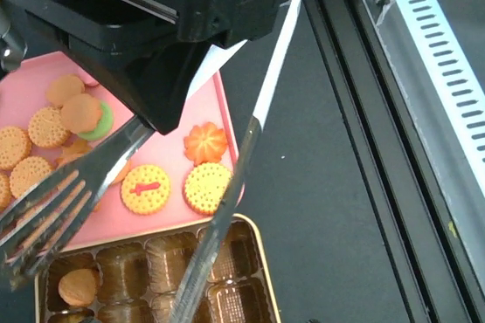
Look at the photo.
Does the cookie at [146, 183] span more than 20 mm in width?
Yes.

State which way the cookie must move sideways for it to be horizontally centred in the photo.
Right.

